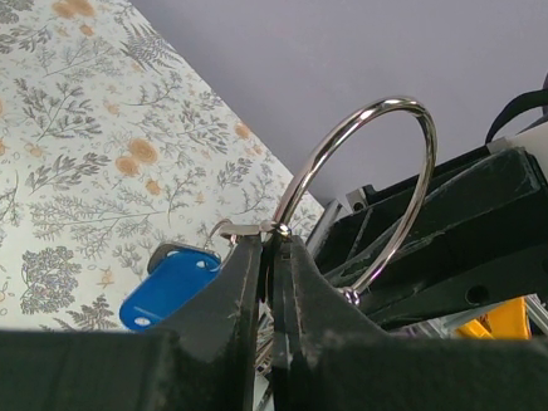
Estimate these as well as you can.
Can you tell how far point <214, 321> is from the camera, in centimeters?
8.3
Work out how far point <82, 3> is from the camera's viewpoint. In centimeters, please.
69.7
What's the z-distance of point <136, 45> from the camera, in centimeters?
72.9
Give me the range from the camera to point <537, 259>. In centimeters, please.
20.4
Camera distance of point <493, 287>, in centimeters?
21.0
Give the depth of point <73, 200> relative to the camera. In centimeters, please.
49.2
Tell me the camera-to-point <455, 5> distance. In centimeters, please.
68.2
